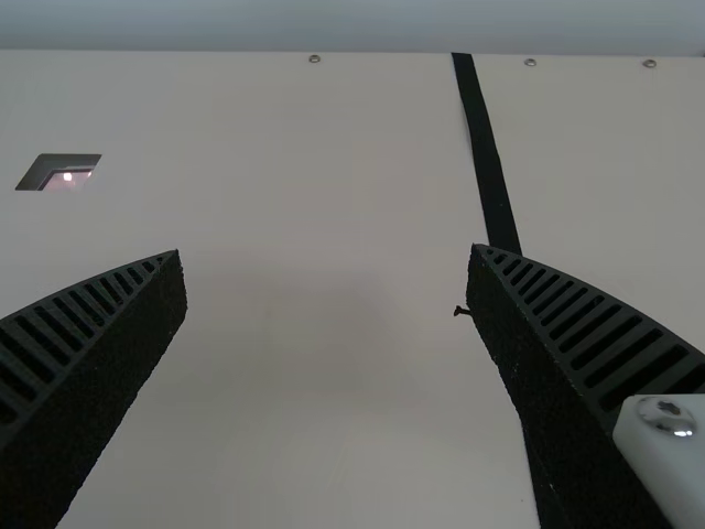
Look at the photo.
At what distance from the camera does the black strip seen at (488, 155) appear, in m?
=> Roughly 0.407 m
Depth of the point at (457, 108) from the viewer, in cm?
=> Roughly 45.6 cm
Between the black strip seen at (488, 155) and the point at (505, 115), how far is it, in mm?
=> Roughly 72 mm
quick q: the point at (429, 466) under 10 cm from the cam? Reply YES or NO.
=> NO
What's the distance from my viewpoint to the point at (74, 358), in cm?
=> Roughly 7.7 cm
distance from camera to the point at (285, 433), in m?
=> Roughly 0.258 m
